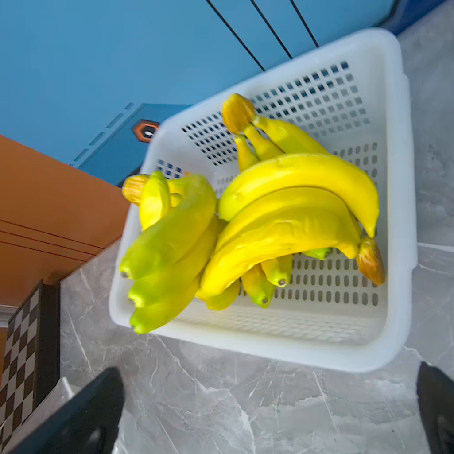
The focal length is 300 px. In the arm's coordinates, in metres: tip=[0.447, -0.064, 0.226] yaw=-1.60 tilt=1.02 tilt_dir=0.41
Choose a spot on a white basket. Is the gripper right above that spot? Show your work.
White basket: pixel (316, 335)
Going straight down, the gripper lands at: (380, 372)
Gap right in the picture: about -0.052 m
Gap up in the picture: about 0.023 m
Picture right, in the arm's axes = (cos(yaw), sin(yaw)) = (cos(-1.60), sin(-1.60)) = (-0.029, -1.000)
Picture up, in the arm's axes = (-sin(yaw), cos(yaw)) = (1.000, -0.029)
Move = gap right * picture right + gap up * picture up = -0.052 * (-0.029, -1.000) + 0.023 * (1.000, -0.029) = (0.025, 0.051) m
Target = tip + move = (0.447, -0.064) + (0.025, 0.051) = (0.472, -0.013) m
Length of the move = sqrt(0.025^2 + 0.051^2) = 0.057 m
Lined up (within 0.02 m)? 0.057 >= 0.02, so no
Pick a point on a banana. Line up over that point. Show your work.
Banana: pixel (328, 172)
Going straight down, the gripper lands at: (380, 372)
Gap right in the picture: about -0.028 m
Gap up in the picture: about 0.148 m
Picture right, in the arm's axes = (cos(yaw), sin(yaw)) = (cos(-1.60), sin(-1.60)) = (-0.029, -1.000)
Picture up, in the arm's axes = (-sin(yaw), cos(yaw)) = (1.000, -0.029)
Move = gap right * picture right + gap up * picture up = -0.028 * (-0.029, -1.000) + 0.148 * (1.000, -0.029) = (0.149, 0.024) m
Target = tip + move = (0.447, -0.064) + (0.149, 0.024) = (0.596, -0.040) m
Length of the move = sqrt(0.149^2 + 0.024^2) = 0.151 m
Lined up before the move (within 0.02 m)? 0.151 >= 0.02, so no
